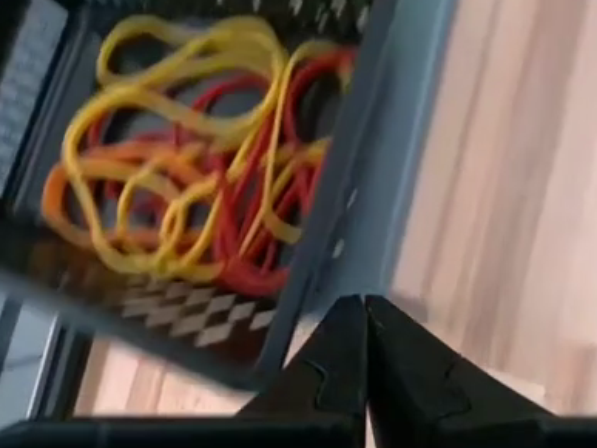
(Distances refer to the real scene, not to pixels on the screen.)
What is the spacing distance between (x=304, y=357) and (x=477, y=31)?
11.36 inches

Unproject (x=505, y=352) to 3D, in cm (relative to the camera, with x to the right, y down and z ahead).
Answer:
(11.4, 7.1, 26.7)

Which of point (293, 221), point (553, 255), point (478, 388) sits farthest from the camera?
point (553, 255)

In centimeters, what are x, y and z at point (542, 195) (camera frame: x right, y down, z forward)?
(13.7, -1.6, 27.4)

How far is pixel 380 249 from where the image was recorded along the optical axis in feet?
0.99

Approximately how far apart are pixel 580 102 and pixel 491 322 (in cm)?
13.3

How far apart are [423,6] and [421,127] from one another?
0.08m

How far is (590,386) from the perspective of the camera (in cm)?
25.0

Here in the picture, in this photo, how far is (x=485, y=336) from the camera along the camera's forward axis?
0.27 meters

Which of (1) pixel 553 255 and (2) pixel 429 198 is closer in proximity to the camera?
(1) pixel 553 255

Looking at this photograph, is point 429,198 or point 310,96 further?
point 429,198

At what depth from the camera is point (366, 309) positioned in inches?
3.80

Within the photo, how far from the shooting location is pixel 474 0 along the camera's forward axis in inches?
12.11

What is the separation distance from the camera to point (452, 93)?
0.30 meters

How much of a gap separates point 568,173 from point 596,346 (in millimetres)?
94

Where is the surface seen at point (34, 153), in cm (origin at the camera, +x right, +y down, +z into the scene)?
(-13.7, -3.6, 26.4)

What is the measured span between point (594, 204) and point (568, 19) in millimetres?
111

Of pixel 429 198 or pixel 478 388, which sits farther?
pixel 429 198

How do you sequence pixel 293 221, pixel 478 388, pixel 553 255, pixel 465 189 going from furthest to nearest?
pixel 465 189 → pixel 553 255 → pixel 293 221 → pixel 478 388

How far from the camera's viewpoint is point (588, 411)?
9.76 inches

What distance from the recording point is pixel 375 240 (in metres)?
0.30

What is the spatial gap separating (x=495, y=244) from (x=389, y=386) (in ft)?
0.74

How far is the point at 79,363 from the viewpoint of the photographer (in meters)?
0.37
